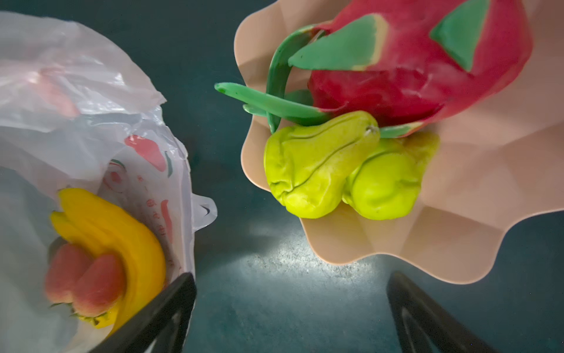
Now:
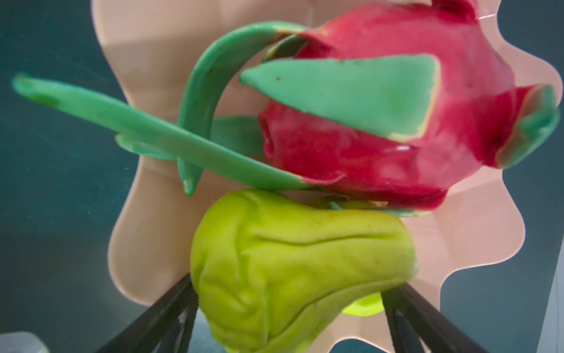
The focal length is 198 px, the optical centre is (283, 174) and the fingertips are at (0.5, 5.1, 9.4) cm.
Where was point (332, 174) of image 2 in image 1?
[339, 104]
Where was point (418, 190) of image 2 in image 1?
[411, 108]
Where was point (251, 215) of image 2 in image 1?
[291, 131]
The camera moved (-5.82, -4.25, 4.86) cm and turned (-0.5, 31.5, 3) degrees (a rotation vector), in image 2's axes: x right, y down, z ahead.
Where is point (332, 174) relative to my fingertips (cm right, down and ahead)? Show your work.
Same point in image 1: (339, 104)
Lens distortion: small
Without the rotation = (339, 104) rotated by (0.5, -31.5, -3) degrees = (223, 102)
Disparity in x = 223 - 332 = -109 px
Pixels from centre = 223 - 283 = -60 px
Depth = (focal length * move right - pixels from centre * move ahead) / disparity = (198 * (-5.82) - (-60) * 4.86) / (-109) = (-1152.36 - (-291.6)) / (-109) = -860.76 / (-109) = 7.9 cm
Right of the camera = (x - centre x) * depth / focal length = (332 - 283) * 7.9 / 198 = 2.0 cm
Down from the camera = (y - centre y) * depth / focal length = (174 - 174) * 7.9 / 198 = 0.0 cm
Offset = (right, down, depth) - fingertips = (2.0, 0.0, 7.9) - (0.5, 5.1, 9.4) = (1.5, -5.1, -1.5) cm
Is that point where the fingertips would close? no
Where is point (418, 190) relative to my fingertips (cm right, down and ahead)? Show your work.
Same point in image 1: (411, 108)
Lens distortion: small
Without the rotation = (411, 108) rotated by (0.5, -31.5, -3) degrees = (285, 114)
Disparity in x = 285 - 418 = -133 px
Pixels from centre = 285 - 283 = 2 px
Depth = (focal length * move right - pixels from centre * move ahead) / disparity = (198 * (-5.82) - 2 * 4.86) / (-133) = (-1152.36 - 9.72) / (-133) = -1162.08 / (-133) = 8.7 cm
Right of the camera = (x - centre x) * depth / focal length = (418 - 283) * 8.7 / 198 = 5.9 cm
Down from the camera = (y - centre y) * depth / focal length = (190 - 174) * 8.7 / 198 = 0.7 cm
Offset = (right, down, depth) - fingertips = (5.9, 0.7, 8.7) - (0.5, 5.1, 9.4) = (5.4, -4.4, -0.7) cm
Is that point where the fingertips would close? no
